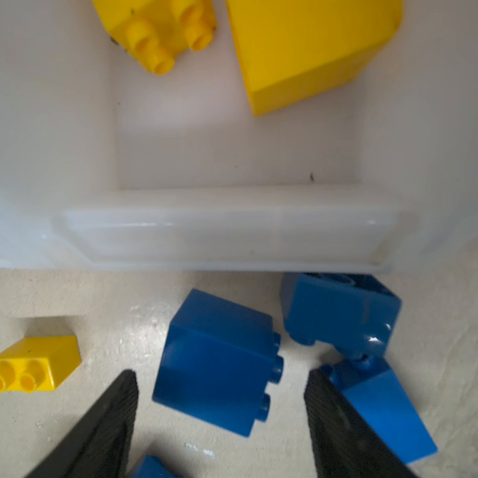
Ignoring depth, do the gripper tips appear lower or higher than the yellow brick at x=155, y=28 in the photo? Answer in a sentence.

In the photo, the gripper tips appear lower than the yellow brick at x=155, y=28.

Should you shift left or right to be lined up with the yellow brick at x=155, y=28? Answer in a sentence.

With the gripper as reference, the yellow brick at x=155, y=28 sits to the left.

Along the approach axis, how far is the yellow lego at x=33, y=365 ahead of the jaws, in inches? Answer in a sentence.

Moving straight along its axis, the tool tip reaches the level of the yellow lego at x=33, y=365 after 0.9 inches.

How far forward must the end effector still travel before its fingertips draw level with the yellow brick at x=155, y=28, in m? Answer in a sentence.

Depth-wise, along the approach, the yellow brick at x=155, y=28 lies in front of the fingers by 0.042 metres.

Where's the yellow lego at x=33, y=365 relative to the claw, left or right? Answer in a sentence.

To bring the tool in line with the yellow lego at x=33, y=365, nudge it left.

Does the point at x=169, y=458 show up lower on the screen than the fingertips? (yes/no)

Yes.

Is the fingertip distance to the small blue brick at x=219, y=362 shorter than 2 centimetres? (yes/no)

Yes.

